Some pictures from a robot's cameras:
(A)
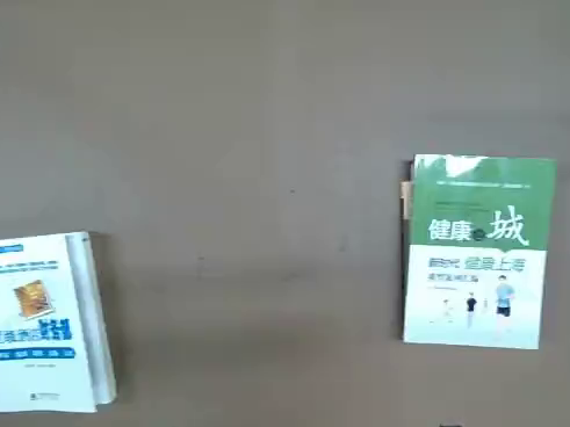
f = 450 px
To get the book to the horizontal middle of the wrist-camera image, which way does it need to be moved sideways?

left

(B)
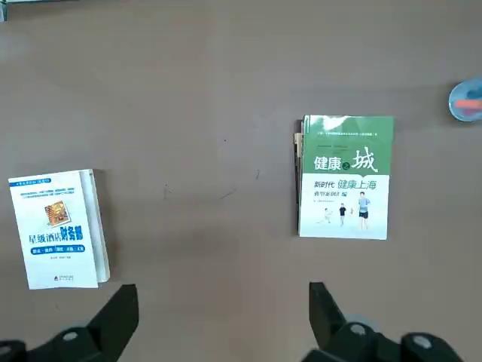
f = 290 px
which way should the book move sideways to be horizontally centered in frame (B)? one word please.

right

